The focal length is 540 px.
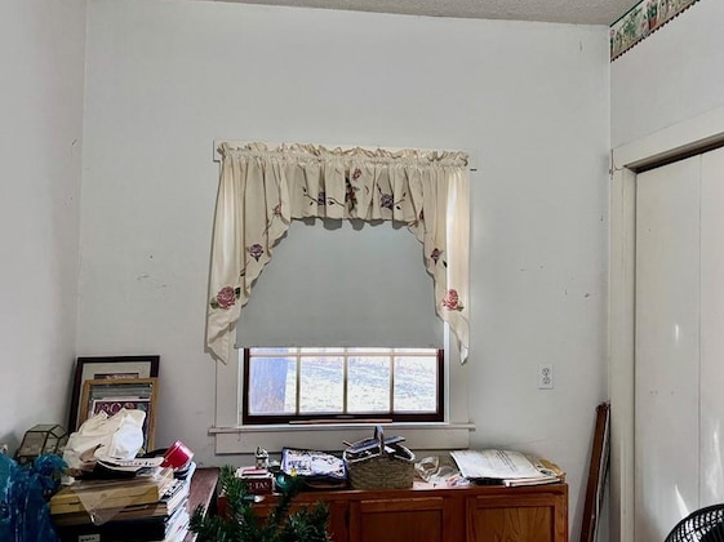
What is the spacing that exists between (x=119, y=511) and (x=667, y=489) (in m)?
1.88

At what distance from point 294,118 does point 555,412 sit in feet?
5.48

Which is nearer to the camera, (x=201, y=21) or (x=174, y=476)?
(x=174, y=476)

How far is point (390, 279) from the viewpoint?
2.25 metres

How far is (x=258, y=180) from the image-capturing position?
220cm

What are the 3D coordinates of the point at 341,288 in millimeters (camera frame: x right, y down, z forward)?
(-84, 71, 2221)

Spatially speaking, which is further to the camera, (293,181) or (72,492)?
(293,181)

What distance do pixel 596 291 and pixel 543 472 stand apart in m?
0.82

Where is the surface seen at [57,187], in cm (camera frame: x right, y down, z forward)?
(-108, -30, 195)

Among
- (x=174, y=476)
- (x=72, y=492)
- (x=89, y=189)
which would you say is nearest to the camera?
(x=72, y=492)

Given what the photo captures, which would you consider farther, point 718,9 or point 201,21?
point 201,21

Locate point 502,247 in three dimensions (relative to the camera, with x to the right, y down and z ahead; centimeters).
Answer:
(61, -10, 231)

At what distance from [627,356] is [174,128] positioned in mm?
2096

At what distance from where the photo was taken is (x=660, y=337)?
6.82 feet

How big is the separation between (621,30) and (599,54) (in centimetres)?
13

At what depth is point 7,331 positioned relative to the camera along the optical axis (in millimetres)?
1654

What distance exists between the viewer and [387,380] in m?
2.34

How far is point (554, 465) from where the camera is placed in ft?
7.30

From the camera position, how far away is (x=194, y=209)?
7.25 ft

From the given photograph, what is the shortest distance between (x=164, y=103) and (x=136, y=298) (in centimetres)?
79

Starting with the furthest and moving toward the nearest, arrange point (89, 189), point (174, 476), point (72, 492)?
point (89, 189) > point (174, 476) > point (72, 492)

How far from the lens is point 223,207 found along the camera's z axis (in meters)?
2.19

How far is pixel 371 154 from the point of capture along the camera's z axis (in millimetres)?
2228
